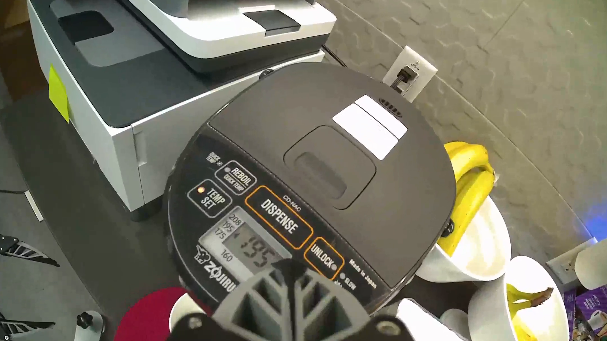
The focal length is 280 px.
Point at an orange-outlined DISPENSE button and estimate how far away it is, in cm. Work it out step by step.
Location: (287, 223)
Endpoints: (252, 191), (306, 241)
Span in the image = sqrt((306 - 252)**2 + (241 - 191)**2) = 74 px
True span ~ 4.4 cm
Depth = focal length * true span / span in the image = 280 * 4.4 / 74 = 16.6 cm
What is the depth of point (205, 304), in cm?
13.8
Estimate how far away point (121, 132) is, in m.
0.283
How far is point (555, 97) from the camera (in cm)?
35.9
